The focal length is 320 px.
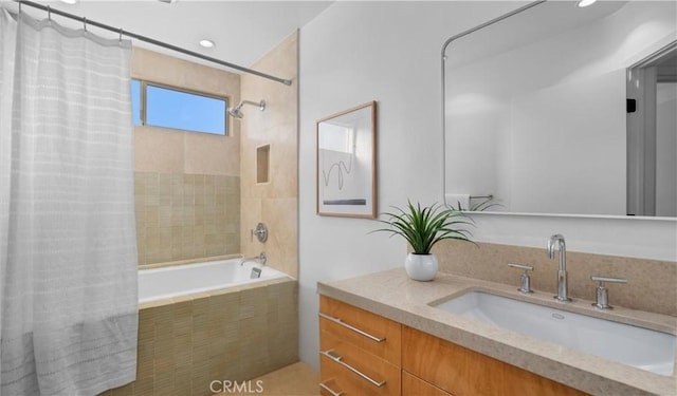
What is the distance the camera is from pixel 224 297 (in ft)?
6.90

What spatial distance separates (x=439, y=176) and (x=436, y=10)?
830mm

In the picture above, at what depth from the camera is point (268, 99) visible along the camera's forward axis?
2902mm

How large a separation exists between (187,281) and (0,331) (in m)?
1.58

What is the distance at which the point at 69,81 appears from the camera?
161 cm

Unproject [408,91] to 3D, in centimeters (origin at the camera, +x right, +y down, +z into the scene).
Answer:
(37, -57, 168)

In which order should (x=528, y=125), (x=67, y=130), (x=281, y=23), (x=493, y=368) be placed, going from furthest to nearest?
(x=281, y=23) > (x=67, y=130) > (x=528, y=125) > (x=493, y=368)

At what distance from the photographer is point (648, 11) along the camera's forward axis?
39.4 inches

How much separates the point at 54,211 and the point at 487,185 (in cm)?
201

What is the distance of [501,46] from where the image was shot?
1346 millimetres

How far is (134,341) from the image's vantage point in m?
1.72

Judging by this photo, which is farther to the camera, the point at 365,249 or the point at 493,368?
the point at 365,249

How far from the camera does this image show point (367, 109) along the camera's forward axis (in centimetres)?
189

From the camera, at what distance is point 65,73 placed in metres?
1.59

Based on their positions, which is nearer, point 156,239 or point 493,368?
point 493,368

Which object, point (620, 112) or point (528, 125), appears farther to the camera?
point (528, 125)

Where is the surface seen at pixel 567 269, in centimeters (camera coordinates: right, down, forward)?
(82, 26, 113)

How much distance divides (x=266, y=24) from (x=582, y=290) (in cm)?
255

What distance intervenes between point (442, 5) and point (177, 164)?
102 inches

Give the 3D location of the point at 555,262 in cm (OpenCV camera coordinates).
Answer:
(79, 24, 116)

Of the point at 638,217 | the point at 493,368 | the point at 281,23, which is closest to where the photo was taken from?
the point at 493,368

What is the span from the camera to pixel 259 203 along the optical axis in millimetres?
3035

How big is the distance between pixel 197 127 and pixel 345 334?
2.73 metres
